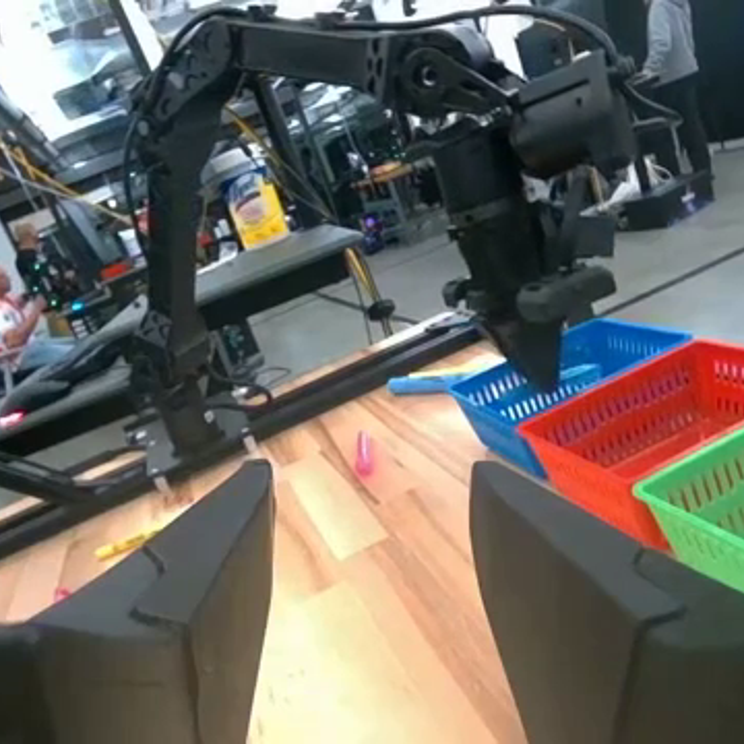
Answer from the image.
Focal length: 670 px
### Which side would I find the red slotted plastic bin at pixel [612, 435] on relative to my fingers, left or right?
right

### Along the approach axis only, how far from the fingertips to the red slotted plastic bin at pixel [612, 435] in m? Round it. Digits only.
0.32

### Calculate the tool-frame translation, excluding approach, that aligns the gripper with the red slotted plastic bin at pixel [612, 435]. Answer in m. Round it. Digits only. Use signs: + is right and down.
[0.19, 0.14]

